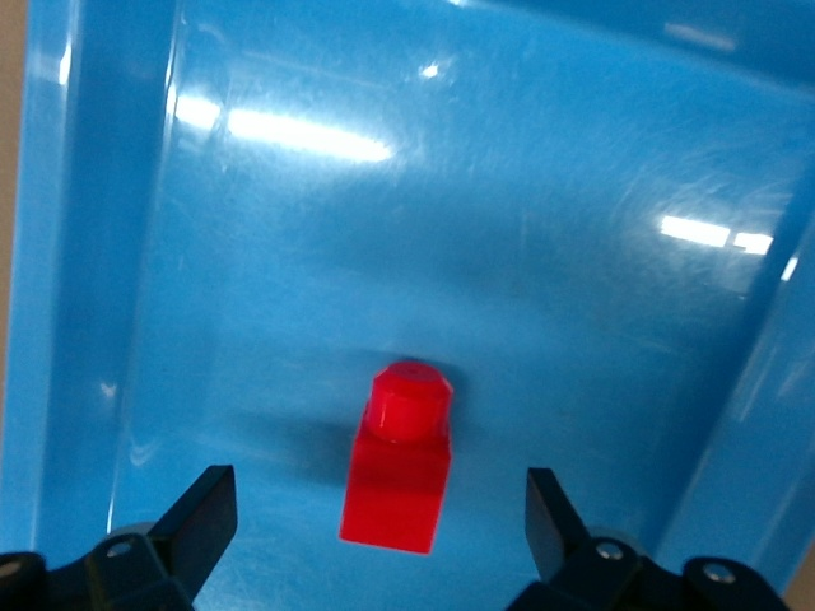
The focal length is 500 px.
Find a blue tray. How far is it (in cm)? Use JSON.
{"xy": [544, 200], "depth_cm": 16.2}
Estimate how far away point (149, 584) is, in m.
0.088
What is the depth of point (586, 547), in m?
0.106
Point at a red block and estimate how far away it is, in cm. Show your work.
Pixel: (400, 458)
Edge pixels: (385, 546), (418, 363)
Size in pixels = sqrt((418 - 385)^2 + (546 - 363)^2) = 186 px
Physical size ≈ 6.2 cm
Distance = focal length * physical size / size in pixels = 500 * 6.2 / 186 = 16.7 cm
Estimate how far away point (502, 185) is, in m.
0.161
